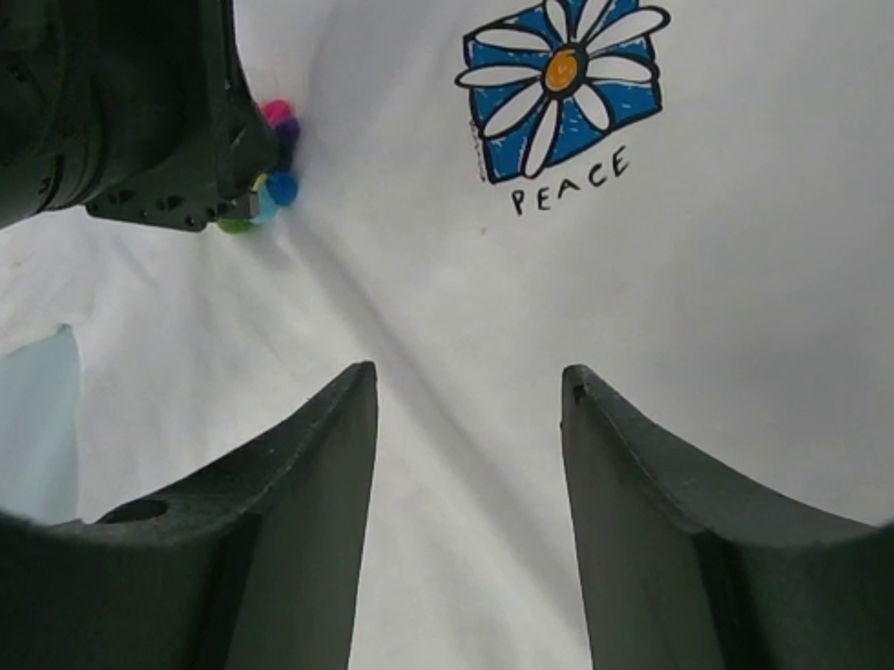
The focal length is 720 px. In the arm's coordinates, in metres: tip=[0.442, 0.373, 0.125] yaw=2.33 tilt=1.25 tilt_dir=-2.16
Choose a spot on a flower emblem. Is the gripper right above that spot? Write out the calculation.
Flower emblem: pixel (561, 72)
Going straight down, the gripper lands at: (638, 424)
Error right in the image ~ -0.018 m
Error up in the image ~ 0.133 m
Image right, in the arm's axes = (cos(yaw), sin(yaw)) = (cos(2.33), sin(2.33)) = (-0.688, 0.725)
Image up, in the arm's axes = (-sin(yaw), cos(yaw)) = (-0.725, -0.688)
Move = error right * image right + error up * image up = -0.018 * (-0.688, 0.725) + 0.133 * (-0.725, -0.688) = (-0.084, -0.105) m
New position = tip + move = (0.442, 0.373) + (-0.084, -0.105) = (0.358, 0.268) m
Distance to move = sqrt((-0.084)**2 + (-0.105)**2) = 0.134 m
Lined up (within 0.02 m)? 0.134 >= 0.02, so no
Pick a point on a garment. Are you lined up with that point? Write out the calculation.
Garment: pixel (681, 123)
Going straight down, the gripper lands at: (638, 424)
Error right in the image ~ 0.025 m
Error up in the image ~ 0.098 m
Image right, in the arm's axes = (cos(yaw), sin(yaw)) = (cos(2.33), sin(2.33)) = (-0.688, 0.725)
Image up, in the arm's axes = (-sin(yaw), cos(yaw)) = (-0.725, -0.688)
Move = error right * image right + error up * image up = 0.025 * (-0.688, 0.725) + 0.098 * (-0.725, -0.688) = (-0.088, -0.049) m
New position = tip + move = (0.442, 0.373) + (-0.088, -0.049) = (0.354, 0.324) m
Distance to move = sqrt((-0.088)**2 + (-0.049)**2) = 0.101 m
Lined up (within 0.02 m)? 0.101 >= 0.02, so no
